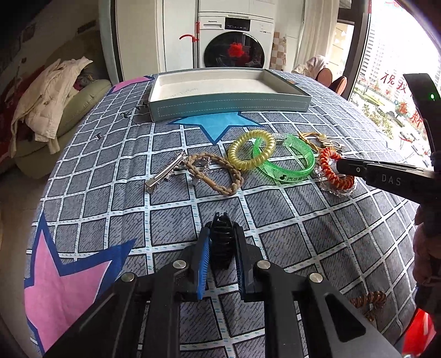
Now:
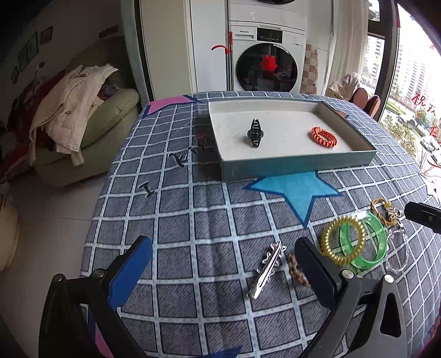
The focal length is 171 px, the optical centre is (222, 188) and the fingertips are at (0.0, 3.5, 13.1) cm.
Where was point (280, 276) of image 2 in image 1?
[181, 176]
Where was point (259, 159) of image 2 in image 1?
[180, 98]
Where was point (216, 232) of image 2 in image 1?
[137, 150]
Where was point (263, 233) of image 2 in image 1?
[174, 148]
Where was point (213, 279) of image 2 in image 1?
[126, 181]
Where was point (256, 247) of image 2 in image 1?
[165, 157]
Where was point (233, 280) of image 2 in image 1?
[140, 179]
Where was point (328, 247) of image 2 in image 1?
[234, 155]
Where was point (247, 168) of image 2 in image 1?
[171, 108]
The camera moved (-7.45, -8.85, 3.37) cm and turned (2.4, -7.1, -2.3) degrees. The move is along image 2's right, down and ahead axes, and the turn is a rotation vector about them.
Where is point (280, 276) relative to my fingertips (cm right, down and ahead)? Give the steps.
Same point in image 1: (181, 176)
Lens distortion: too large to triangulate
Depth by eye ≈ 13.9 cm
Right of the camera ≈ 5.5 cm
Down from the camera ≈ 8.3 cm
From the fingertips = (right, down, depth) − fingertips = (5.5, 8.3, 13.9) − (0.0, 3.5, 13.1) = (5.5, 4.8, 0.8) cm
Between the fingers? no
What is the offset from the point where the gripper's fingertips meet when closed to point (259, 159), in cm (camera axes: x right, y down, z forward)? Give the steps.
Same point in image 1: (180, 98)
Lens distortion: too large to triangulate
Depth by eye ≈ 19.3 cm
Right of the camera = (x − centre x) × depth ÷ focal length = (259 − 222) × 19.3 ÷ 171 = 4.2 cm
Down from the camera = (y − centre y) × depth ÷ focal length = (159 − 188) × 19.3 ÷ 171 = -3.3 cm
From the fingertips = (right, down, depth) − fingertips = (4.2, -3.3, 19.3) − (0.0, 3.5, 13.1) = (4.2, -6.8, 6.2) cm
Between the fingers? no
